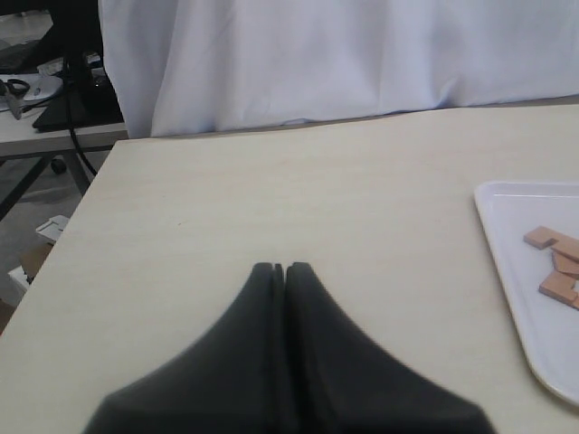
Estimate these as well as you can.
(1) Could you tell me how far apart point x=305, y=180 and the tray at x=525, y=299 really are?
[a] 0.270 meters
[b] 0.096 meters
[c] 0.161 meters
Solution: a
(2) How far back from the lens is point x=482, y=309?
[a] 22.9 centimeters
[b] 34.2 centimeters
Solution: b
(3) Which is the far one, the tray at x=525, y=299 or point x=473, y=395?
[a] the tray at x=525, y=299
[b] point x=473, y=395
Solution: a
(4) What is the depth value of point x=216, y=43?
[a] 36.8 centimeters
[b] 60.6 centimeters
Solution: b
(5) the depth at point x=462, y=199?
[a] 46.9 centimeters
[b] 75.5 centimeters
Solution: a
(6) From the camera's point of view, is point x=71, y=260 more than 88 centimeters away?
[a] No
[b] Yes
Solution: a
